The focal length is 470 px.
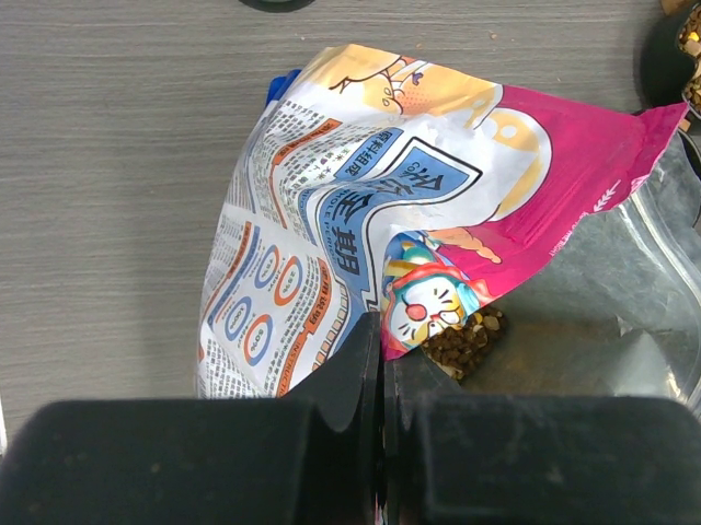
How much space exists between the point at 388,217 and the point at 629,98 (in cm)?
42.5

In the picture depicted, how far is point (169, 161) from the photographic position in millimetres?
423

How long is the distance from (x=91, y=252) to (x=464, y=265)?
1.291 feet

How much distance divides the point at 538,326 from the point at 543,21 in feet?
1.018

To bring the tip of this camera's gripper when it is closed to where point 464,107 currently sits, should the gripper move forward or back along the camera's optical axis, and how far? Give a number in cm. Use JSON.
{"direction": "forward", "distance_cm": 3.8}

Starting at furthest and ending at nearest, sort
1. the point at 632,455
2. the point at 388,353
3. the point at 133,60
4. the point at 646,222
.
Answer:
the point at 133,60, the point at 646,222, the point at 388,353, the point at 632,455

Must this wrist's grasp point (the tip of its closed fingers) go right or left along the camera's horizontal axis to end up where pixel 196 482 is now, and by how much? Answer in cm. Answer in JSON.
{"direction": "left", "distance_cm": 1.9}

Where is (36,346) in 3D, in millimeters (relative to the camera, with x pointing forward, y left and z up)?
(433, 273, -73)

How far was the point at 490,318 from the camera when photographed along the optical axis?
330mm

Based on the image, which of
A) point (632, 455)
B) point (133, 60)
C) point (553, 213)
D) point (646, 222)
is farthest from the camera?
point (133, 60)

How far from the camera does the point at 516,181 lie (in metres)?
0.156

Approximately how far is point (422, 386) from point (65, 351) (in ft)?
1.445

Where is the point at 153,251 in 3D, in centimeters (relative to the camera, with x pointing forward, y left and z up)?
(43.1, 17.2, 1.0)

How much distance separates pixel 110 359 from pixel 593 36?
1.778 ft

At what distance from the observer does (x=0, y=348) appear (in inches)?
16.99

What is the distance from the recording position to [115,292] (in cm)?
43.3

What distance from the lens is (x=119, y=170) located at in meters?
0.421

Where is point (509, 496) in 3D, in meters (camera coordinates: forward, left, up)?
(0.029, -0.010, -0.015)

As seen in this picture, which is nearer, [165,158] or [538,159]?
[538,159]

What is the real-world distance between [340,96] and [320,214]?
82 mm

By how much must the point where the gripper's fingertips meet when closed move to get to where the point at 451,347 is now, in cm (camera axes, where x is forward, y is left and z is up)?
(18.6, -6.4, -4.2)

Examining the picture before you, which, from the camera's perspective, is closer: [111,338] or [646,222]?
[646,222]

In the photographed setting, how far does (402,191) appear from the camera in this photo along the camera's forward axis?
0.160 metres

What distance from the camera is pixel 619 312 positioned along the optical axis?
22.0cm

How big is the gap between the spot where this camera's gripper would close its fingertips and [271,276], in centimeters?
7.0

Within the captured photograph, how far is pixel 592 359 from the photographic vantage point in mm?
236

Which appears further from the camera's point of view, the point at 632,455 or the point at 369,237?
the point at 369,237
